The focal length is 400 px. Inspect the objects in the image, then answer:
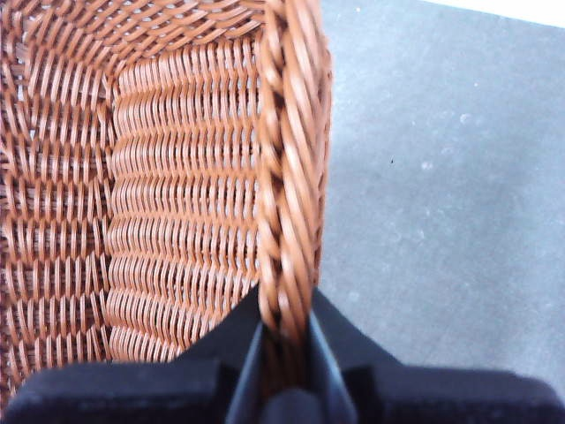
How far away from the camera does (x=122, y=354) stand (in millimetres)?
209

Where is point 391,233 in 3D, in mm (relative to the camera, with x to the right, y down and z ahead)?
(114, 26, 445)

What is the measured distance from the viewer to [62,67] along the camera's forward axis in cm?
19.6

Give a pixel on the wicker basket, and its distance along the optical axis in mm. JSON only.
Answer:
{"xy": [177, 177], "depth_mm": 186}

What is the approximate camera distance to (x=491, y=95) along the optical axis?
19.88 inches

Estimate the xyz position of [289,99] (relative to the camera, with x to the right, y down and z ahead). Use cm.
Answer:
(0.0, -2.5, 9.0)

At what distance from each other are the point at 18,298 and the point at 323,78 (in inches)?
7.47

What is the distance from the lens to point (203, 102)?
0.177 meters

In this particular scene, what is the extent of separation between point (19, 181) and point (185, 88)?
0.092 metres

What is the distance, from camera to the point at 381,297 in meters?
0.416

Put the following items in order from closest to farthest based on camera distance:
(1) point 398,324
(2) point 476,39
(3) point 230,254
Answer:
(3) point 230,254 < (1) point 398,324 < (2) point 476,39

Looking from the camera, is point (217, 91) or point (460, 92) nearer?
point (217, 91)

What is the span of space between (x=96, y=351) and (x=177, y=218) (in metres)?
0.095

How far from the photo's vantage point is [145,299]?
197 mm

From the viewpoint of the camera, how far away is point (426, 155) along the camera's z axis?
482 mm

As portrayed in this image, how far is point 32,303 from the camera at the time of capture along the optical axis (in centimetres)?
19.9

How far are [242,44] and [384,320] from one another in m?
0.322

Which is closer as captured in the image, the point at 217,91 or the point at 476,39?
the point at 217,91
